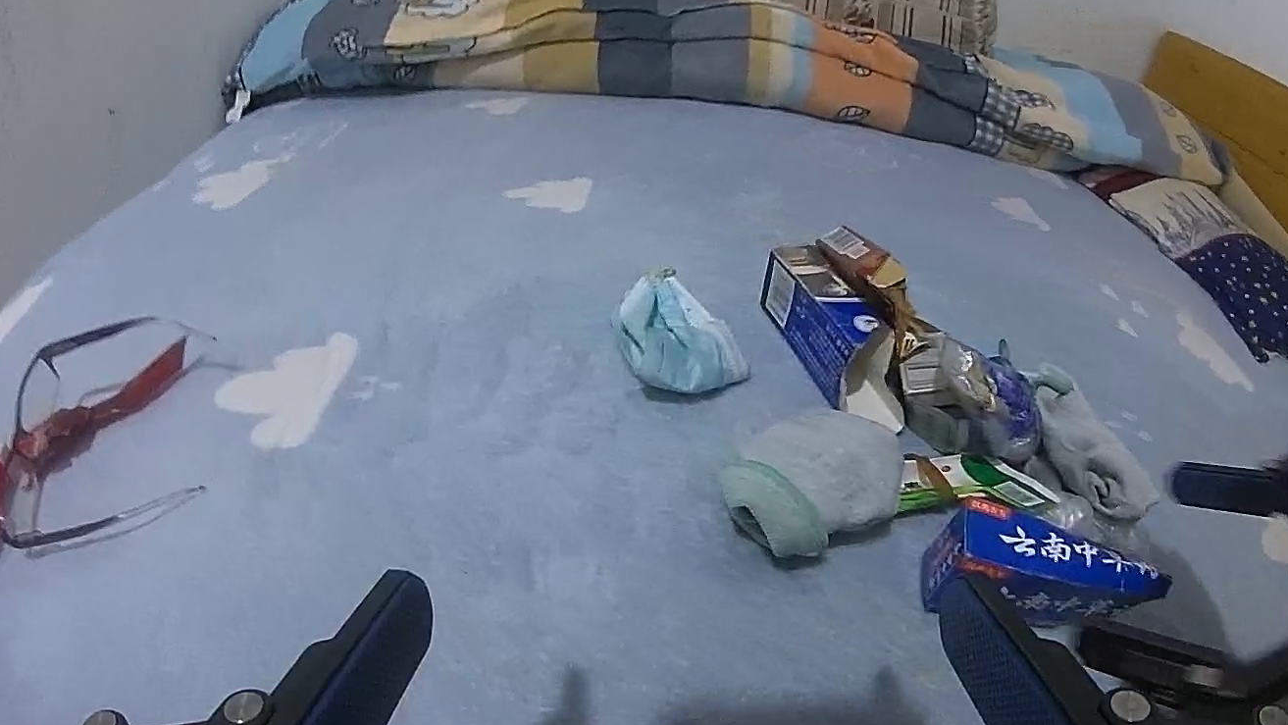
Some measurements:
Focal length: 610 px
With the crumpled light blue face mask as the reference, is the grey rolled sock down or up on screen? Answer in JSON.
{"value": "down"}
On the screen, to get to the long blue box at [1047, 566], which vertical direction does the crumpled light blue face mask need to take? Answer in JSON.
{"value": "down"}
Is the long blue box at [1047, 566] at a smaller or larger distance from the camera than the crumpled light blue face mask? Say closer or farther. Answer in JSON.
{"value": "closer"}
